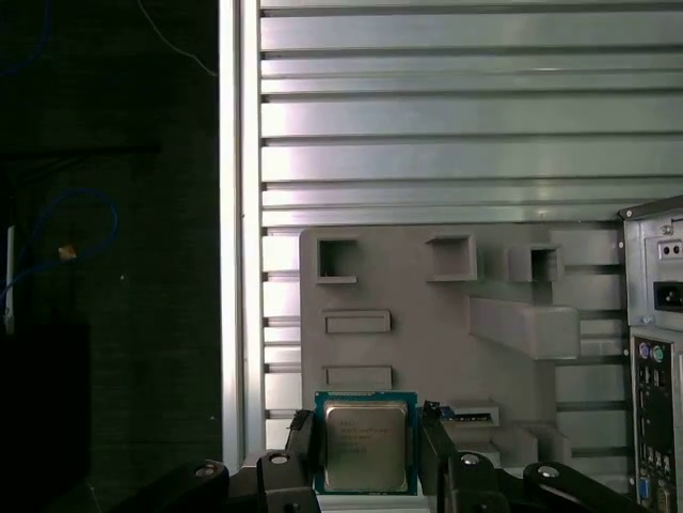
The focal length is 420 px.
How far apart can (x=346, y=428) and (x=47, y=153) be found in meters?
1.227

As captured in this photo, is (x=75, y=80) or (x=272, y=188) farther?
(x=75, y=80)

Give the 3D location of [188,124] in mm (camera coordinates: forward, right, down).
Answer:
(1243, -448, -407)

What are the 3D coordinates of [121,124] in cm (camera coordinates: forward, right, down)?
(124.7, -65.1, -41.0)

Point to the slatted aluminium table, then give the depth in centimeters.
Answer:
[448, 108], 37.8 centimeters

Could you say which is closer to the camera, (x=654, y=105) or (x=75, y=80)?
(x=654, y=105)

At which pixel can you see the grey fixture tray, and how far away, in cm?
[427,342], 36.4 cm

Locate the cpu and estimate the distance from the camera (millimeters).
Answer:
(367,449), 149 millimeters

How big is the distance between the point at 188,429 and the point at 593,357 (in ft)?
3.724

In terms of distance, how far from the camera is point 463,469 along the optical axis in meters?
0.106

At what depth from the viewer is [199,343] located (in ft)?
3.994

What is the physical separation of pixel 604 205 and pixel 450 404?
0.224 m

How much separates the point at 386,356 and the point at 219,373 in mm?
964

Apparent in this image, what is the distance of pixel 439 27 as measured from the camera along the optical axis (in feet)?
1.252

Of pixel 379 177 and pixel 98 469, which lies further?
pixel 98 469

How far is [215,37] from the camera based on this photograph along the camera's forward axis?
1.253 m

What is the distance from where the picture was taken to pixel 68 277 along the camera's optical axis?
1.229 meters

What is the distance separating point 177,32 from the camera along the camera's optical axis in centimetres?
125.5

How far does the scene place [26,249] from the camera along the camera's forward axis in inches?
48.70

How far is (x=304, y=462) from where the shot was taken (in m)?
0.112
